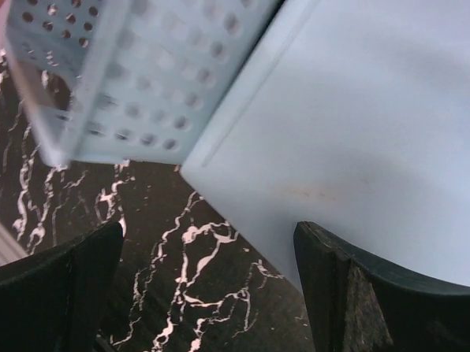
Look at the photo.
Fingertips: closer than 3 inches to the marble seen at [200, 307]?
No.
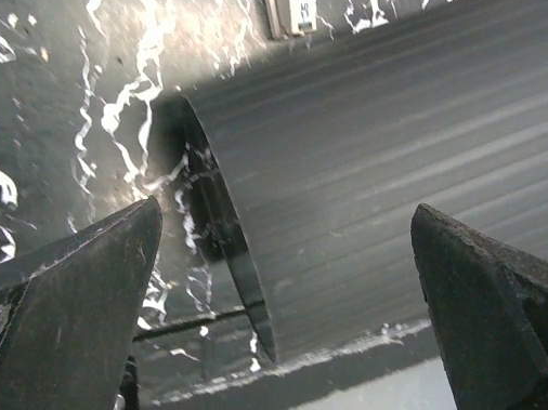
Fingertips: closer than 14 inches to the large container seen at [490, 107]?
Yes.
